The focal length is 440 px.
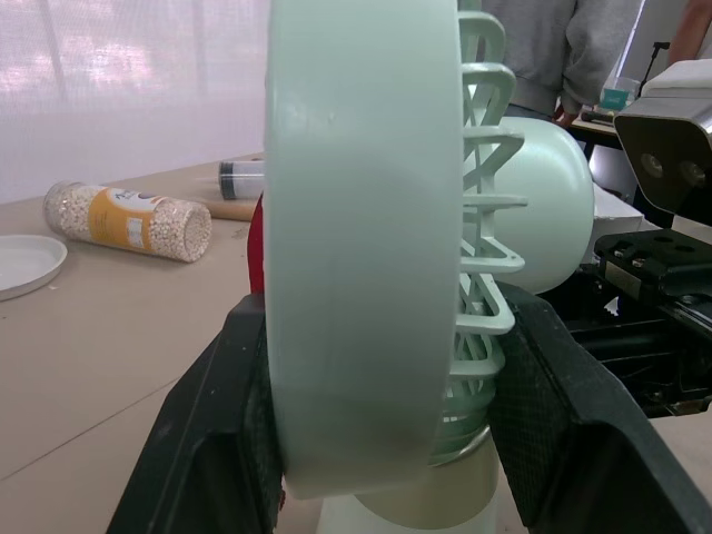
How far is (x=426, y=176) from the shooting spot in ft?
0.187

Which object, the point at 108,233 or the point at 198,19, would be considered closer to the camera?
the point at 108,233

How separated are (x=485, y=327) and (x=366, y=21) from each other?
1.90 inches

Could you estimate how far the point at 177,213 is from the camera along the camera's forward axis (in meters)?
0.387

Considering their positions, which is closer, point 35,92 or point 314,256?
point 314,256

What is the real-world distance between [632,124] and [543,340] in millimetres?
102

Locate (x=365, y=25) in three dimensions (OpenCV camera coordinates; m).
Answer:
(0.001, -0.033, 0.060)

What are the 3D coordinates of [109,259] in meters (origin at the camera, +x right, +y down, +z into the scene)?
(-0.227, -0.004, 0.395)

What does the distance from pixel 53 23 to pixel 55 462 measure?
1.910 ft

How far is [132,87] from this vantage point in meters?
0.662

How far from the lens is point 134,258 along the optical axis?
40.1cm

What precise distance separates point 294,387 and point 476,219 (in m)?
0.043

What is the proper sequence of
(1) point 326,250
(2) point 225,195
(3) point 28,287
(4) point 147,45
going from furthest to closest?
(4) point 147,45, (2) point 225,195, (3) point 28,287, (1) point 326,250

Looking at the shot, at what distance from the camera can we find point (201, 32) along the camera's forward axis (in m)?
0.724

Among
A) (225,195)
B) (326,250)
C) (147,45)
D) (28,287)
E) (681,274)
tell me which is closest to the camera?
(326,250)

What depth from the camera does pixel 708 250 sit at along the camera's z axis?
0.429 feet

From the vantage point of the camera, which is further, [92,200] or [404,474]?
[92,200]

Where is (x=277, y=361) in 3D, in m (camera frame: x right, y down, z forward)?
(-0.011, 0.013, 0.060)

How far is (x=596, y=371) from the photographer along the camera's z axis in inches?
2.46

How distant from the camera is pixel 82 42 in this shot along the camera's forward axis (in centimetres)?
58.8

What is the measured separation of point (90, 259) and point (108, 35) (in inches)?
15.93

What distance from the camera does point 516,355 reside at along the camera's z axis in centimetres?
6.9

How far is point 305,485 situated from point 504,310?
46mm
